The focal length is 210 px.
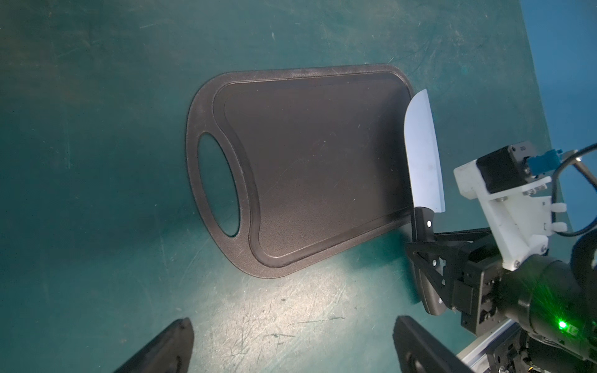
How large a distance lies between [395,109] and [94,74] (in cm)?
32.3

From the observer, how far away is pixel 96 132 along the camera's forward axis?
0.17 meters

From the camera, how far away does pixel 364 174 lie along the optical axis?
0.856 ft

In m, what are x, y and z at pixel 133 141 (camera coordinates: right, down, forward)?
(-0.140, -0.044, 0.180)

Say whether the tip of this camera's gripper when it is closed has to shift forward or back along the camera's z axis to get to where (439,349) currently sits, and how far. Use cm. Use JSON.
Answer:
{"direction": "back", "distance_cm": 2.4}

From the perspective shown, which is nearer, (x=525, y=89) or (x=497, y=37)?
(x=497, y=37)

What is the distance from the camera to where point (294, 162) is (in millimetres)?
230

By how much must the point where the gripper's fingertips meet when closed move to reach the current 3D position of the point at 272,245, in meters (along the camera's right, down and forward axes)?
(-0.024, -0.003, 0.122)

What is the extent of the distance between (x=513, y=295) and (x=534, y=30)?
1.756 feet

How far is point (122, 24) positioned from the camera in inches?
7.16

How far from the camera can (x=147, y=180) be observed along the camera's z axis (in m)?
0.18

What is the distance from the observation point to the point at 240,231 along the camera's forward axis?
206 millimetres

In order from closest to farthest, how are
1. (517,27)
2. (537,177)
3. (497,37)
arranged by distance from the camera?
(537,177), (497,37), (517,27)

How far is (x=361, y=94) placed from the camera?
26.5cm

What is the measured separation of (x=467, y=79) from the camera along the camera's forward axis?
1.118 ft

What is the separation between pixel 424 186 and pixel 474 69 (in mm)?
245

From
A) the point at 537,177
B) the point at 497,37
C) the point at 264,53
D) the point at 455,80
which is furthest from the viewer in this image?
the point at 497,37

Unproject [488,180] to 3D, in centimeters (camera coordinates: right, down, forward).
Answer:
(16.8, -1.3, 18.1)

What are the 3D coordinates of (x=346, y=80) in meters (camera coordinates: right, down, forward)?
(0.063, -0.134, 0.259)

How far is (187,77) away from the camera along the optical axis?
0.647ft

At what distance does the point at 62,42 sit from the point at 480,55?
21.55 inches

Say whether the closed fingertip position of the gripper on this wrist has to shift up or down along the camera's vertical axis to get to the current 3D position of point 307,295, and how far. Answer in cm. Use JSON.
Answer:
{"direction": "down", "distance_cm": 5.0}

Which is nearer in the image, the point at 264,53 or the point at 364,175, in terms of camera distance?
the point at 264,53

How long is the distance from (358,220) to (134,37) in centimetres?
28.0

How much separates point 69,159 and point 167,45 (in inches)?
4.84

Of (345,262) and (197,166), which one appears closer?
(197,166)

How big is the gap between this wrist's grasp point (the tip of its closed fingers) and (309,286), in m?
0.14
